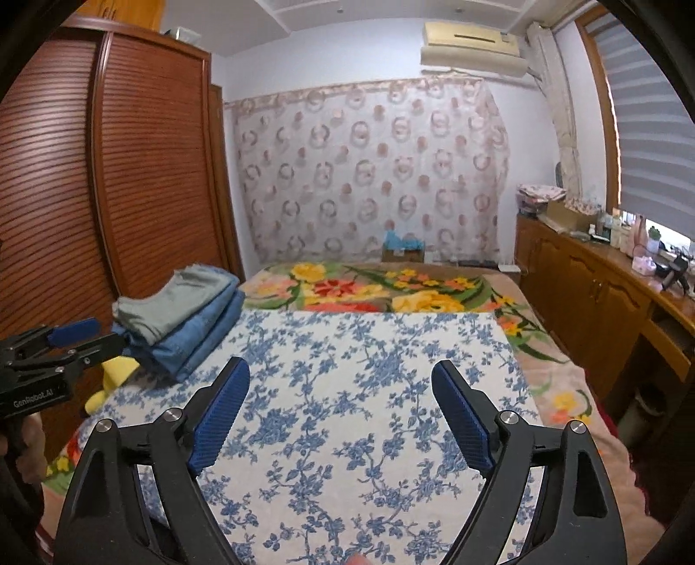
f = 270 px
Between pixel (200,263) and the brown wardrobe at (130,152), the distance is 0.66 m.
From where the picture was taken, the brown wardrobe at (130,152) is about 0.69 m away.
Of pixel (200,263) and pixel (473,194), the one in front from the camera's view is pixel (200,263).
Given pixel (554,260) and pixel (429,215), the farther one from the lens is pixel (429,215).
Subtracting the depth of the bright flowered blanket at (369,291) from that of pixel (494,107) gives 0.21 m.
